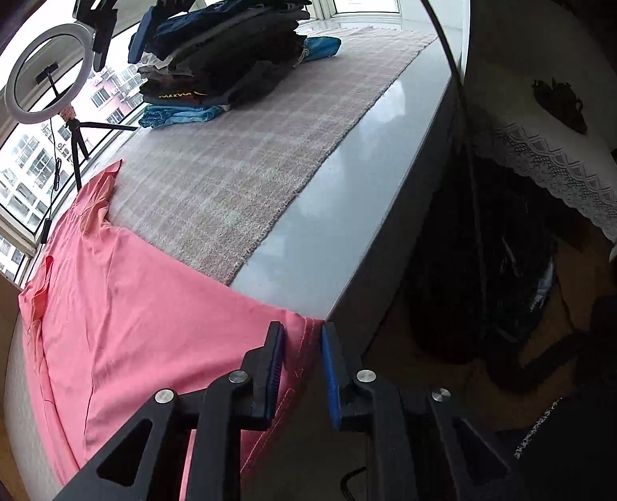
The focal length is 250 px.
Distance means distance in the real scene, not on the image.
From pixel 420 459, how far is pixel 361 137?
0.219m

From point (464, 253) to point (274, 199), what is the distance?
40.7 cm

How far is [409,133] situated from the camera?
0.187 metres

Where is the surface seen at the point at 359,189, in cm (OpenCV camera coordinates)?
(3.5, -4.2, 16.4)

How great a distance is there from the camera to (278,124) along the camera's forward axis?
236mm

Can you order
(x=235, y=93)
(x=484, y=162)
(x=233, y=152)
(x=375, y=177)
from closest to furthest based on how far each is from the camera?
(x=375, y=177), (x=233, y=152), (x=235, y=93), (x=484, y=162)

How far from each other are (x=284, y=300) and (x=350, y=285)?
37 millimetres

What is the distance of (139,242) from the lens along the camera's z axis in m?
0.185

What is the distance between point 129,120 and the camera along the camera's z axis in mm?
504

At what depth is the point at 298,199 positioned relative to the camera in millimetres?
170

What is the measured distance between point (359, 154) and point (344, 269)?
0.102m

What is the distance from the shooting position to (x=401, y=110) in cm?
21.0

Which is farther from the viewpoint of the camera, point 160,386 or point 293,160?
point 293,160

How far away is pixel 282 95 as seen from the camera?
28.1 cm

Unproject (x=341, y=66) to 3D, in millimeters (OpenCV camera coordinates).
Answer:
(54, -296, 310)

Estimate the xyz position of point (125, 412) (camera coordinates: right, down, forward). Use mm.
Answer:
(-130, 113, 108)

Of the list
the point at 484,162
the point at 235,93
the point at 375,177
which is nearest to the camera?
the point at 375,177

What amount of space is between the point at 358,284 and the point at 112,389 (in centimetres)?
19.6

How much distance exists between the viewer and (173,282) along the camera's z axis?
0.154 m

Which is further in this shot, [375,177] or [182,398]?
[375,177]

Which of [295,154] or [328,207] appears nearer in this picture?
[328,207]

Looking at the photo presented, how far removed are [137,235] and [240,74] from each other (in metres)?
0.242

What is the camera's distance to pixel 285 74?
1.045 ft
